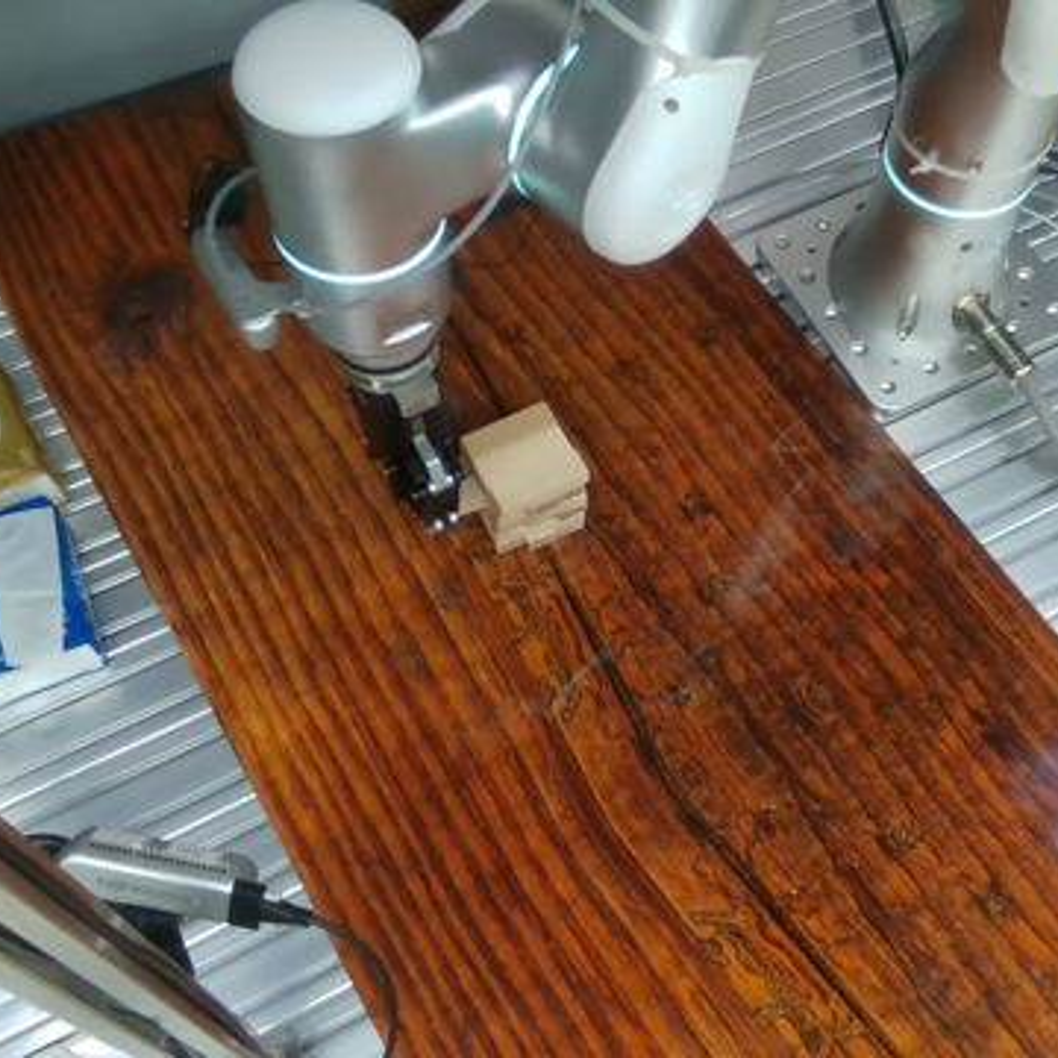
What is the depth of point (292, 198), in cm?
72.2
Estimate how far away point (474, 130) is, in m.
0.720
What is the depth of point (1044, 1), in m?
0.873
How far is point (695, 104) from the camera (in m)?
0.686
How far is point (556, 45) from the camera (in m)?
0.718
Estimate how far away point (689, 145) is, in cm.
70.0
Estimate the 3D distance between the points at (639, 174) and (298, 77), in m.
0.174
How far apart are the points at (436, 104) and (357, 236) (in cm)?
8.8
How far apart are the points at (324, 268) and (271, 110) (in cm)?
11.3
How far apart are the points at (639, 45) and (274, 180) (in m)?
0.205
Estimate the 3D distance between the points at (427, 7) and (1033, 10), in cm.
41.2
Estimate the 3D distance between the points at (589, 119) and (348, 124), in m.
0.123
